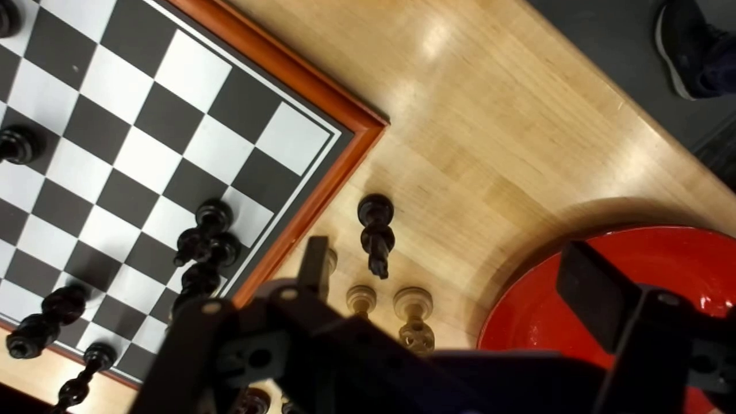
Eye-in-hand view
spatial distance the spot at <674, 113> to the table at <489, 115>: 100.7 centimetres
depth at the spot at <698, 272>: 36.3 centimetres
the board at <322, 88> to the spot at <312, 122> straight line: 2.4 centimetres
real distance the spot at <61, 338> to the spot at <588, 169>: 48.5 centimetres
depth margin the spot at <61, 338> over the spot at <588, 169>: 6.2 centimetres
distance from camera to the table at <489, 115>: 31.1 centimetres
